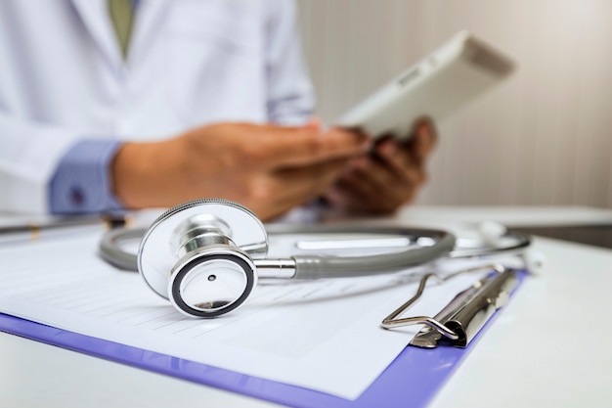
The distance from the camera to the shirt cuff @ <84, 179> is 59.7 cm.
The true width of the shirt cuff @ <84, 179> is 7.1 cm.
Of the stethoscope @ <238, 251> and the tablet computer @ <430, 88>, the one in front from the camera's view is the stethoscope.
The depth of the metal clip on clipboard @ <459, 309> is 30.3 cm.
